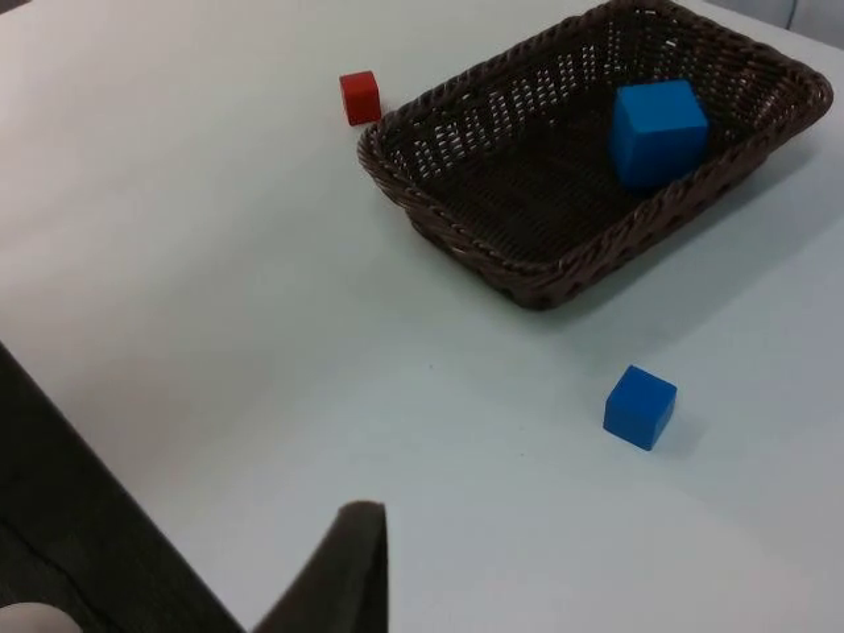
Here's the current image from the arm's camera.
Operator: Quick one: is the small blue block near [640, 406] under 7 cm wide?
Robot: yes
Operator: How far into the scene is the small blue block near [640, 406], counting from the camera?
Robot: It's about 0.43 m away.
